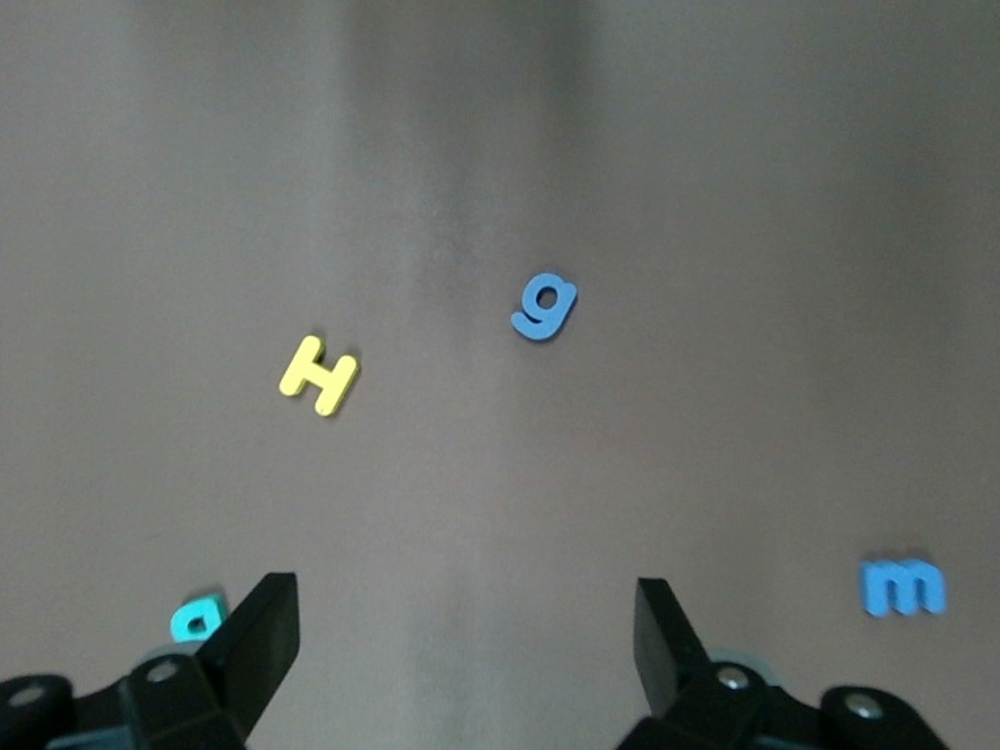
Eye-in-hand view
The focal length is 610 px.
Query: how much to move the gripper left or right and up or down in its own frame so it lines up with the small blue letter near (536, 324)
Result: 0.026 m right; 0.078 m up
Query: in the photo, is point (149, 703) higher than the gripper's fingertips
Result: no
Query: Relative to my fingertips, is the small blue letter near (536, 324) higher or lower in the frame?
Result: higher
